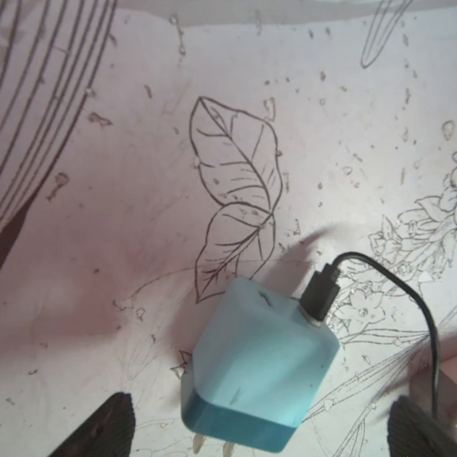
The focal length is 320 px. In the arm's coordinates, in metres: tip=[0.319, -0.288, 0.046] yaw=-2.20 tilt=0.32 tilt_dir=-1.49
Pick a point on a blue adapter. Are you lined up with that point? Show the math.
Blue adapter: pixel (256, 372)
Spot straight below the gripper: (257, 394)
Error right in the image ≈ 0.000 m
Error up in the image ≈ 0.007 m
Image right, in the arm's axes = (cos(yaw), sin(yaw)) = (cos(-2.20), sin(-2.20)) = (-0.589, -0.808)
Image up, in the arm's axes = (-sin(yaw), cos(yaw)) = (0.808, -0.589)
Move = error right * image right + error up * image up = 0.000 * (-0.589, -0.808) + 0.007 * (0.808, -0.589) = (0.006, -0.004) m
Goal = tip + move = (0.319, -0.288) + (0.006, -0.004) = (0.325, -0.292) m
Length of the move = sqrt(0.006^2 + (-0.004)^2) = 0.007 m
Lined up (within 0.02 m)? 0.007 < 0.02, so yes
